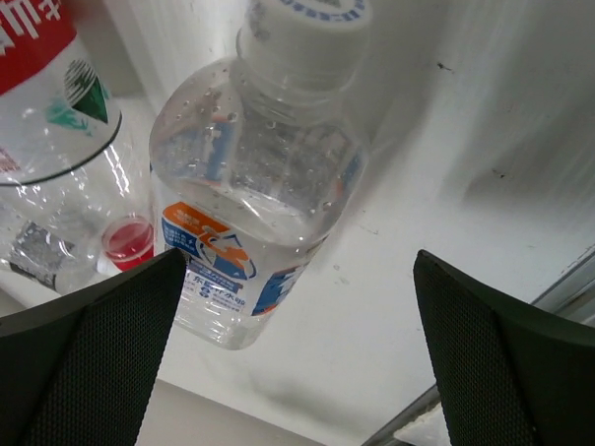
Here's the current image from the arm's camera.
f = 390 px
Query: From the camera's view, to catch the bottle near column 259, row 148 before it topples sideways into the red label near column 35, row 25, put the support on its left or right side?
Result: left
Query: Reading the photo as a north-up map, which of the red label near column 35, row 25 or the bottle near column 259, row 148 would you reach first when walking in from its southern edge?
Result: the bottle
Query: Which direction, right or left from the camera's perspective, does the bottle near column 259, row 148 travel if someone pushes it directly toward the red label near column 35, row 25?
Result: left
